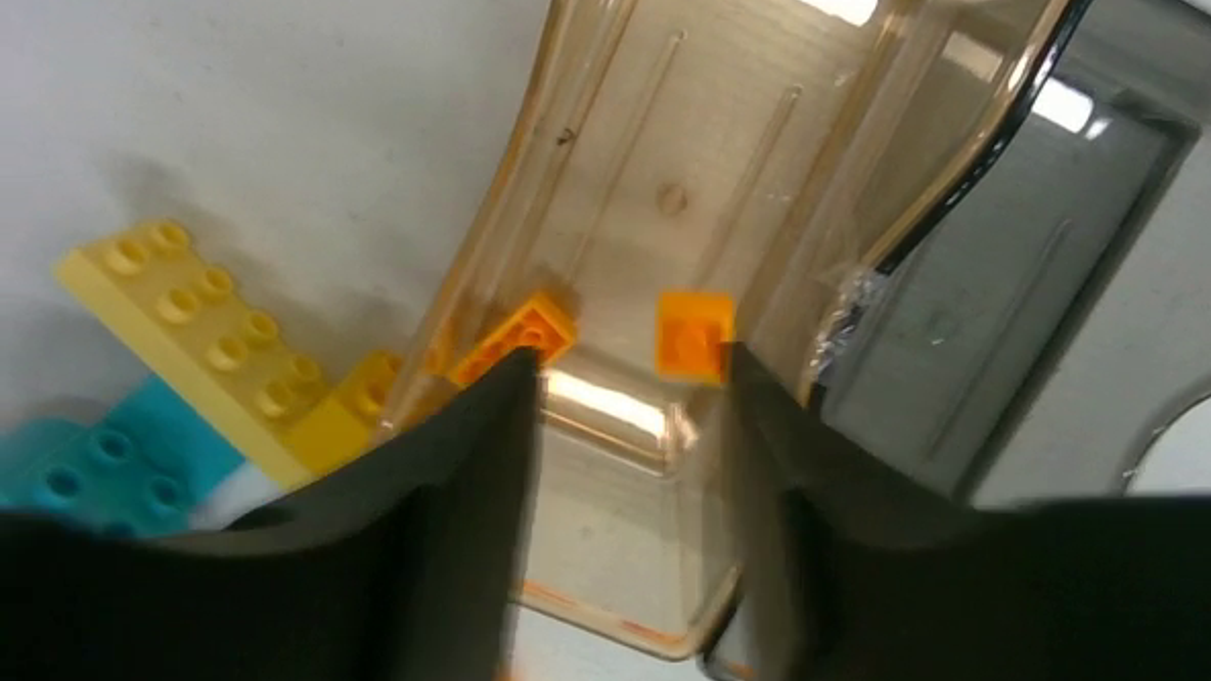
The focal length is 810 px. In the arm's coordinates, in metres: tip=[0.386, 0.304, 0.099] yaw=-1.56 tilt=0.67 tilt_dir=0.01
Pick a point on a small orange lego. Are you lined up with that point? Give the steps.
Small orange lego: at (539, 324)
Going straight down, the gripper lands at: (639, 278)
Offset right in the image ≈ -0.026 m
Offset up in the image ≈ -0.010 m
Image right, in the arm's axes = (cos(yaw), sin(yaw)) = (cos(-1.56), sin(-1.56)) = (0.011, -1.000)
Image up, in the arm's axes = (-sin(yaw), cos(yaw)) = (1.000, 0.011)
Move = offset right × image right + offset up × image up = -0.026 × (0.011, -1.000) + (-0.010) × (1.000, 0.011) = (-0.010, 0.026) m
New position = tip + move = (0.386, 0.304) + (-0.010, 0.026) = (0.376, 0.330) m
Distance to move = √((-0.010)² + 0.026²) = 0.028 m
Lined up (within 0.02 m)? 0.028 ≥ 0.02, so no
